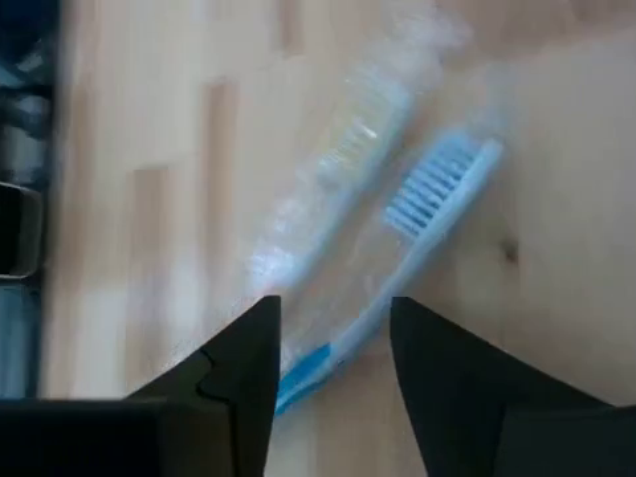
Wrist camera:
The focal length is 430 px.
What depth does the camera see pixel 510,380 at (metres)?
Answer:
around 0.065 metres
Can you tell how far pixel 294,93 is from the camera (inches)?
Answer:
around 5.6 inches
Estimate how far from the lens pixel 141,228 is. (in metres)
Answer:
around 0.172 metres
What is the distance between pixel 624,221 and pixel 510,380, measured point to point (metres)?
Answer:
around 0.054 metres
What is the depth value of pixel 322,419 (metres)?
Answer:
around 0.122 metres
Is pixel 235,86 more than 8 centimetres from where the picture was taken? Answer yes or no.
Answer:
yes
